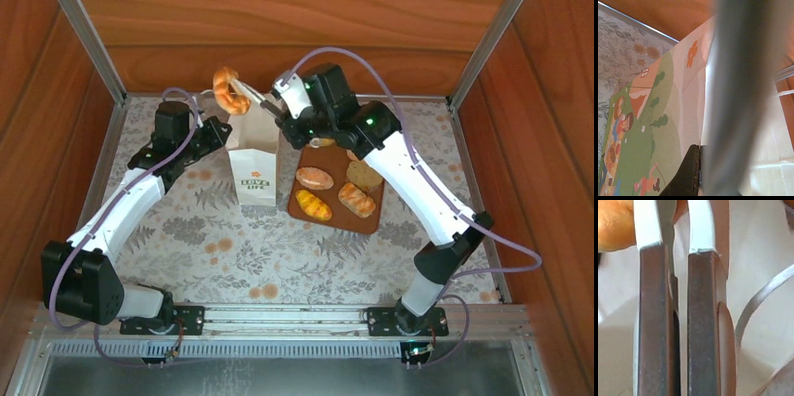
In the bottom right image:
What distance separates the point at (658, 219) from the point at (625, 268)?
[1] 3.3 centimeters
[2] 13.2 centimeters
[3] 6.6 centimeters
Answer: 2
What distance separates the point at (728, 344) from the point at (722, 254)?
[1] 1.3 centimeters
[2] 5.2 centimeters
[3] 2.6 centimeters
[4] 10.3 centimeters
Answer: 3
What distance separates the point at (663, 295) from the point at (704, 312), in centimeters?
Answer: 1.1 centimeters.
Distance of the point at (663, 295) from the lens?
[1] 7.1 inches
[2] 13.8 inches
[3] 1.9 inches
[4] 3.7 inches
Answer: 4
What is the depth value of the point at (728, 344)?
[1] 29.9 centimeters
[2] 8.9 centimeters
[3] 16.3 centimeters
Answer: 2
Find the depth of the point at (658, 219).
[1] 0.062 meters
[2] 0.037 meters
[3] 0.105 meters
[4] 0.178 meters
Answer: 3
